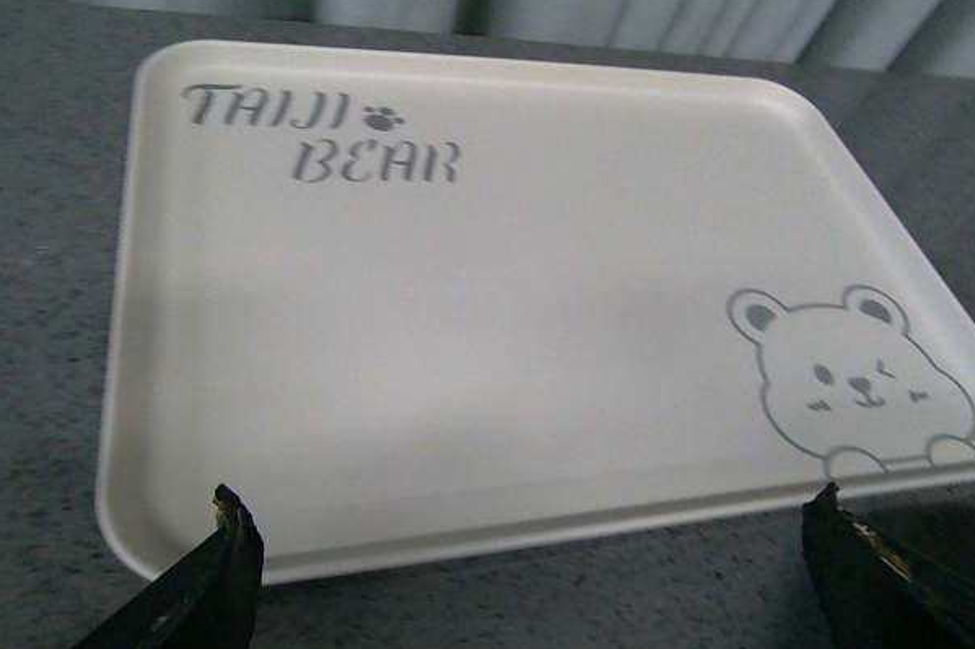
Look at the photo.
### If I wanted my jaws lined up with the tray seen at (430,383), how far would I slide sideways?
left 2.2 centimetres

### 20 centimetres forward along the gripper axis — would that still leave it short of the tray seen at (430,383)?
no

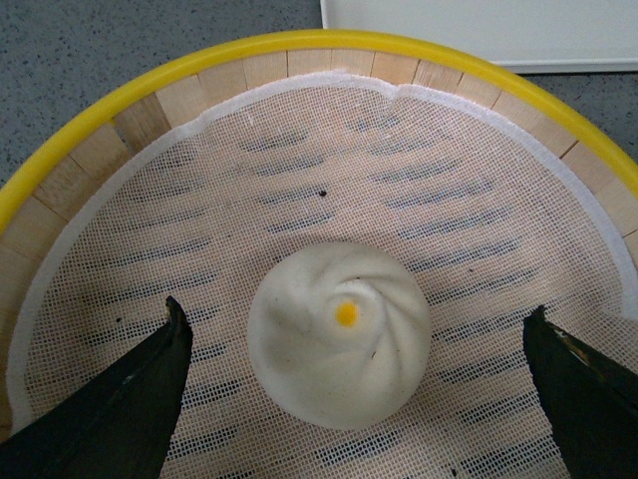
### If I wanted my jaws lined up with the yellow-rimmed wooden steamer basket seen at (437,439), how far would I slide sideways?
right 2.9 centimetres

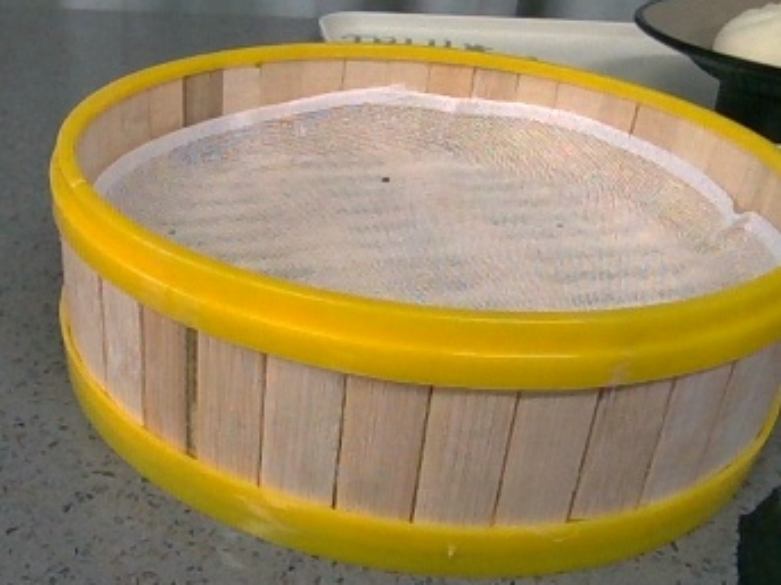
### If I wanted my jaws lined up with the yellow-rimmed wooden steamer basket seen at (410,438), how far would I slide sideways?
right 2.0 centimetres

